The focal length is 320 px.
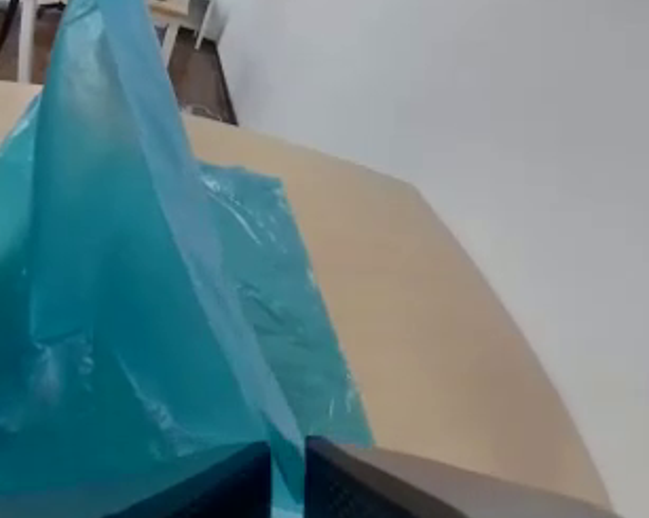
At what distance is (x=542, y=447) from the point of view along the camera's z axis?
1.070 ft

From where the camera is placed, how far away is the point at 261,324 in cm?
25.9

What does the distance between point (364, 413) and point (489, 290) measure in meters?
0.412

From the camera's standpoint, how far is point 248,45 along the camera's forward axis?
94.10 inches

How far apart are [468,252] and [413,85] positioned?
20.10 inches

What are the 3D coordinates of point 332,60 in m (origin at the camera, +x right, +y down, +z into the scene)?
(0.048, -0.838, 1.233)

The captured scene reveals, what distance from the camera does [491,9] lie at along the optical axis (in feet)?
2.033

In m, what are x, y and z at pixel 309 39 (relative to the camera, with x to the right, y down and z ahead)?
(-0.055, -1.119, 1.449)

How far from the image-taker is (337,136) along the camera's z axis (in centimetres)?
114.2

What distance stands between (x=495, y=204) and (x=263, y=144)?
1.519ft

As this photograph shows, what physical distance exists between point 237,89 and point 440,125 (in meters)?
2.318

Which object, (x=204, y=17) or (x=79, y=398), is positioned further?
(x=204, y=17)

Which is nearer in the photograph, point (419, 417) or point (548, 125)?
point (419, 417)

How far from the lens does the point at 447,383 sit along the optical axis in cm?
32.0

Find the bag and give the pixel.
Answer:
(100, 299)

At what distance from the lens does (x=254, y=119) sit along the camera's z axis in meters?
1.985

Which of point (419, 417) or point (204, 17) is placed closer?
point (419, 417)

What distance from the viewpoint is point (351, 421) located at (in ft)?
0.768
